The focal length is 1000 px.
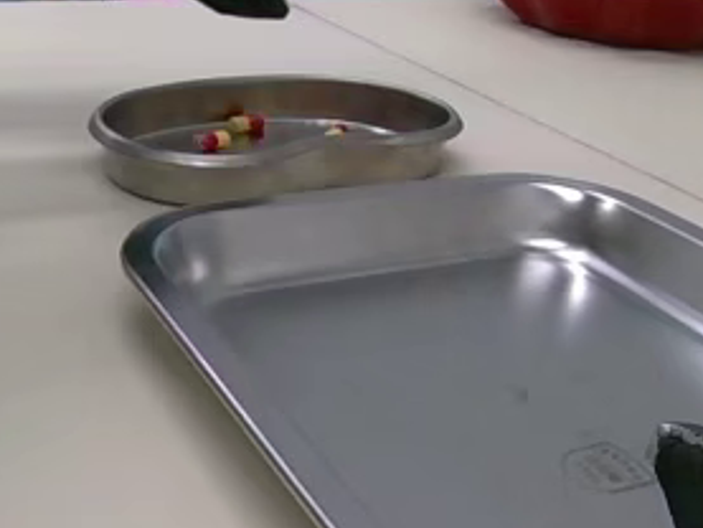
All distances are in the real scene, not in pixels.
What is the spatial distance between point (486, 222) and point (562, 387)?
9.8 cm

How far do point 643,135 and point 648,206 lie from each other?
182mm

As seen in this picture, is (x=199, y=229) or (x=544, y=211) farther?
(x=544, y=211)

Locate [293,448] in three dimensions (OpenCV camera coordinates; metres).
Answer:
(-0.014, 0.043, 0.230)

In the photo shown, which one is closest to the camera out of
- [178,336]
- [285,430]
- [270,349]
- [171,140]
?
[285,430]

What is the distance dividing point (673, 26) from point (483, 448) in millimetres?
566

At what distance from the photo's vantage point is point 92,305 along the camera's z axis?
330 millimetres

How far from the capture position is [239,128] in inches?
19.12

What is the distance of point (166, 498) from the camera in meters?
0.240

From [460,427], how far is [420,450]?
0.019 m

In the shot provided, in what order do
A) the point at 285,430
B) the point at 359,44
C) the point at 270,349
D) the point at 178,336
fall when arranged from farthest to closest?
the point at 359,44
the point at 270,349
the point at 178,336
the point at 285,430

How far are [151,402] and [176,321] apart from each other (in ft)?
0.080

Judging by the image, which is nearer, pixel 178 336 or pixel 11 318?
pixel 178 336

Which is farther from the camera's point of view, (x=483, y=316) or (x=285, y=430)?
(x=483, y=316)

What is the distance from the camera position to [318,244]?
0.363 meters

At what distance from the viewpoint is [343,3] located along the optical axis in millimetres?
841

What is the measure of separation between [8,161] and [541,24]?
48.3 cm

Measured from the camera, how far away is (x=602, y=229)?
0.403 metres

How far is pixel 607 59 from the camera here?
735mm

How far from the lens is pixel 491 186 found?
39.7cm

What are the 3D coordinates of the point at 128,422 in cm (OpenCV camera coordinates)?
(-6.2, 4.4, 27.0)

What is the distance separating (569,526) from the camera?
0.249 m

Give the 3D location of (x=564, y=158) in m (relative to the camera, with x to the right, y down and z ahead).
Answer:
(0.106, -0.051, 0.520)
